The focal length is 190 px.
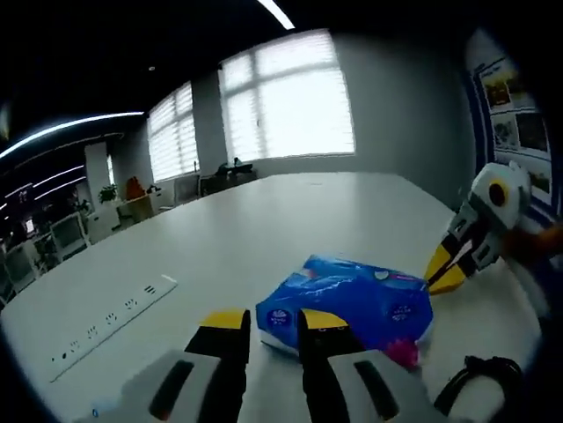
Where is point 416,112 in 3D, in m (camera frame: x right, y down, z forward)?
(1.484, -1.195, 1.295)

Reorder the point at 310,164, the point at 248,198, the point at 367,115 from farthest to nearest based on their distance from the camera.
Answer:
the point at 310,164 > the point at 367,115 > the point at 248,198

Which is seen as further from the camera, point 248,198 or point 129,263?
point 248,198

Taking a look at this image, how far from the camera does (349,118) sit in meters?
1.733

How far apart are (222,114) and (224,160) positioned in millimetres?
765

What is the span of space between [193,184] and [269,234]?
7.446 ft

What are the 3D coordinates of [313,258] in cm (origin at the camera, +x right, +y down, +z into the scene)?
(3.3, 3.2, 16.9)

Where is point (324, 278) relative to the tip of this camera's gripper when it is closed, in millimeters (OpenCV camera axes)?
(39, -9, 14)

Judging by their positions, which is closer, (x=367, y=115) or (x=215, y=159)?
(x=367, y=115)

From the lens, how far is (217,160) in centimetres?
275.2

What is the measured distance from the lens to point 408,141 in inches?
58.08

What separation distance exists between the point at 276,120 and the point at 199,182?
133.6 centimetres

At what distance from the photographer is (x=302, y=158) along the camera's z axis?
2138mm

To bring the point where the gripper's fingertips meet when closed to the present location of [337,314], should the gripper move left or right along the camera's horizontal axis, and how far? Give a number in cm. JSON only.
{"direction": "right", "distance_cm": 4.3}

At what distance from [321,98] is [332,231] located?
2082mm

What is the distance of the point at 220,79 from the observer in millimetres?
2212

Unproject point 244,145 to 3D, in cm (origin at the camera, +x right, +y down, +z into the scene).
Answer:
(-47.2, -112.4, 248.4)

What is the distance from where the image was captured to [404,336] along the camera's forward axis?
0.089 metres

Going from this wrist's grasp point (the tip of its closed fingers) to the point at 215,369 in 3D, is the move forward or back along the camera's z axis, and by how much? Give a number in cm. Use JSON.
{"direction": "back", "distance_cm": 7.7}

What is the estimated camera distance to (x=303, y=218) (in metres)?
0.482

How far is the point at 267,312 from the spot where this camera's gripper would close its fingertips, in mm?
19

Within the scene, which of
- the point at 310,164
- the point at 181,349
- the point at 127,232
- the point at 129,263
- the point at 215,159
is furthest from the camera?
the point at 215,159

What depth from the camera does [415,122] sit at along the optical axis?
4.420ft

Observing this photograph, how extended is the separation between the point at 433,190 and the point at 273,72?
245.8cm

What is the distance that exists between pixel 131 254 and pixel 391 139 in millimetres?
2220

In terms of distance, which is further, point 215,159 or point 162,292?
point 215,159

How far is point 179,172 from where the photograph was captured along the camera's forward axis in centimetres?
332.1
